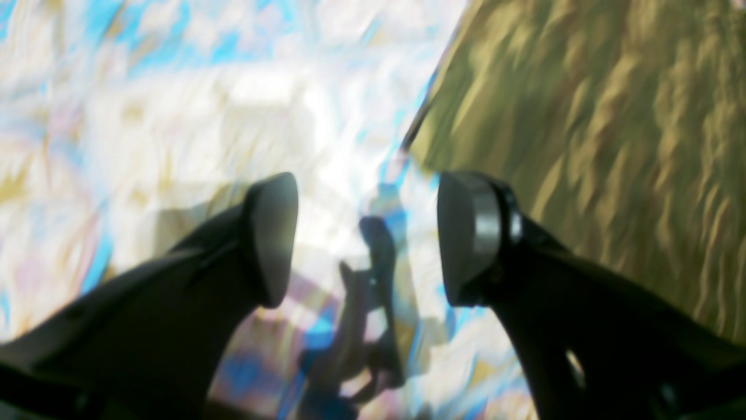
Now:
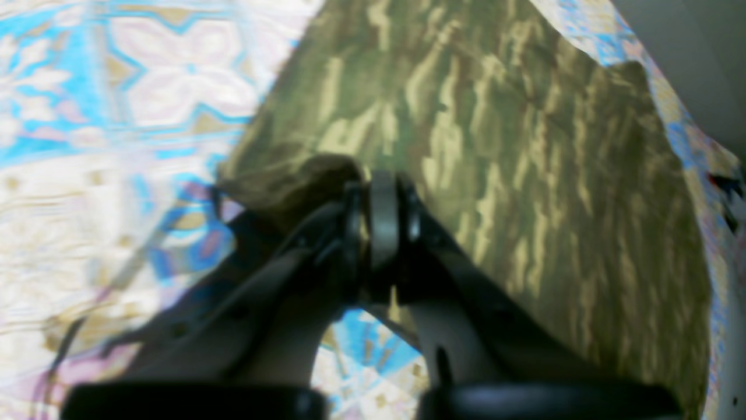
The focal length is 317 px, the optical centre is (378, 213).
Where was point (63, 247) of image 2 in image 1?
[281, 151]
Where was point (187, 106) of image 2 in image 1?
[367, 17]
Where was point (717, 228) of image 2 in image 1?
out of view
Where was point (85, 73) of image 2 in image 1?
out of view
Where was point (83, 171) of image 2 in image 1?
[290, 78]
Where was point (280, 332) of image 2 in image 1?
on the gripper
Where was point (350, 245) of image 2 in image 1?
moved
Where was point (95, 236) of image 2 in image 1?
[306, 142]
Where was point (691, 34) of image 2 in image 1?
out of view
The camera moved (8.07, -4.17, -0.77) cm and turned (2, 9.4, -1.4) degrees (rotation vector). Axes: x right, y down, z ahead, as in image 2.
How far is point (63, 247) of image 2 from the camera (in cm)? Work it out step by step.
Same point in image 1: (281, 151)
Lens distortion: small
With the camera's turn undone = (281, 151) rotated by (-2, -9.4, 1.4) degrees = (223, 156)
Shift in x = 223 - 63 = 160 px
Pixels from centre = 223 - 378 = -155 px
Depth = (focal length · move right - pixels from centre · move ahead) / shift = (317 · 8.07 - (-155) · (-0.77)) / 160 = (2558.19 - 119.35) / 160 = 2438.84 / 160 = 15.2 cm
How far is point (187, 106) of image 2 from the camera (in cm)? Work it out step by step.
Same point in image 1: (367, 17)
Lens distortion: small
With the camera's turn undone = (367, 17) rotated by (-2, -9.4, 1.4) degrees = (320, 28)
Shift in x = 320 - 187 = 133 px
Pixels from centre = 320 - 378 = -58 px
Depth = (focal length · move right - pixels from centre · move ahead) / shift = (317 · 8.07 - (-58) · (-0.77)) / 133 = (2558.19 - 44.66) / 133 = 2513.53 / 133 = 18.9 cm
